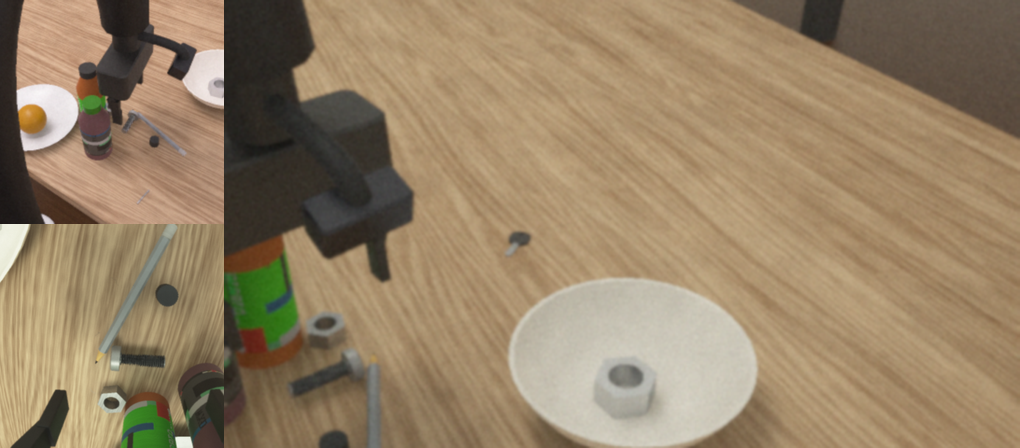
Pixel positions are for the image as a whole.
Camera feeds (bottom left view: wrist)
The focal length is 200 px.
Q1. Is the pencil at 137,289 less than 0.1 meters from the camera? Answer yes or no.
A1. no

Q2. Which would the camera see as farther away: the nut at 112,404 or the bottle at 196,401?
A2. The nut is the farther one.

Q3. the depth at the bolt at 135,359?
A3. Close to 0.170 meters.

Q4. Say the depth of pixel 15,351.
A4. The depth is 0.201 meters.

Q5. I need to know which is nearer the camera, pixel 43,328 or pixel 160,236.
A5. Pixel 160,236 is nearer.

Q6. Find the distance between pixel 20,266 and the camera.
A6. Maybe 0.169 meters.

